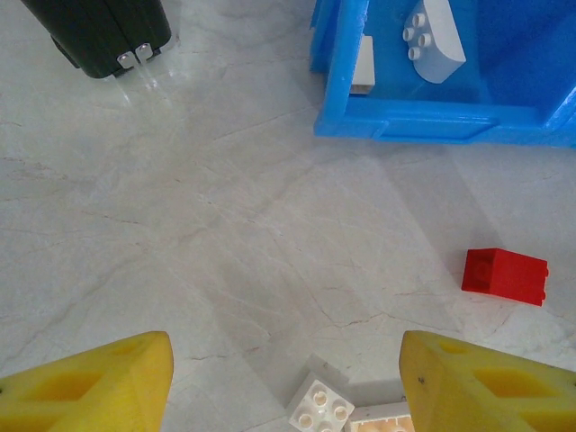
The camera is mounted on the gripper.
Estimate how far the spot at pixel [398, 416] lies from the spot at pixel [392, 119] in the physical scene. (in cm) Return JSON.
Answer:
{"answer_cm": 18.8}
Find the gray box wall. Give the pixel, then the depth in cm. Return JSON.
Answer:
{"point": null, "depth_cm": null}
how far is it the spot at pixel [130, 311] to the spot at pixel [432, 373]
(in cm) Return JSON.
Answer:
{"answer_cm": 21.3}
what depth is the white lego seen at [316, 409] at
(in cm) Return JSON.
Answer:
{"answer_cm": 22.2}
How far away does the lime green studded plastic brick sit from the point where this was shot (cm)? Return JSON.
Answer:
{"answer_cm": null}
